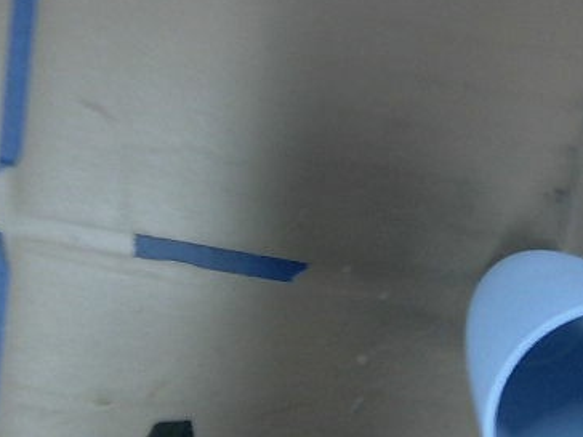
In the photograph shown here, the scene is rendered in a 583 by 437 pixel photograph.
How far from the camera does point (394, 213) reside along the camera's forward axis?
1.032 ft

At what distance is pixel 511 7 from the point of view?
290 millimetres

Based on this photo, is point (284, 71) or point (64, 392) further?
point (64, 392)

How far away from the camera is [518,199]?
12.12 inches

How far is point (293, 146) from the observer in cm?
31.2

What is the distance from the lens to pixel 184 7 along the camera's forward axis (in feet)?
0.997

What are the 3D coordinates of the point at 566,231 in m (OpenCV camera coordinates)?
(0.117, 0.006, 0.309)

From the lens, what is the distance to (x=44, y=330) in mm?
342

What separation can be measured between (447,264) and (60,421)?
186 millimetres

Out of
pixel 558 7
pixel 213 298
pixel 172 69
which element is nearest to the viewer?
pixel 558 7

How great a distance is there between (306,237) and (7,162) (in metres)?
0.130

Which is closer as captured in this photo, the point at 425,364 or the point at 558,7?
the point at 558,7

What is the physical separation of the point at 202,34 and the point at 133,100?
0.040m

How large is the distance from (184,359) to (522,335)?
167 millimetres

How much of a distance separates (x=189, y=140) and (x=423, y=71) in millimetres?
102

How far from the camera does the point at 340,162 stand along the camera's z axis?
31.2cm

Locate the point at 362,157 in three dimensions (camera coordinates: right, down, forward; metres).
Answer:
(0.030, -0.026, 0.311)

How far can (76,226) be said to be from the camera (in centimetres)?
33.0

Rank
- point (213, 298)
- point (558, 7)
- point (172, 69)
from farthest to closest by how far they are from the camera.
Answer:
1. point (213, 298)
2. point (172, 69)
3. point (558, 7)

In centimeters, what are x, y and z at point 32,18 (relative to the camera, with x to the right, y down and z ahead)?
(-10.6, -8.3, 31.1)

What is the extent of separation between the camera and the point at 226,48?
0.306 m

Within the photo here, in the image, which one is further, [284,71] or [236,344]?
[236,344]

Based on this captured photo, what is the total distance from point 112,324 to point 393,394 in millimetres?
127
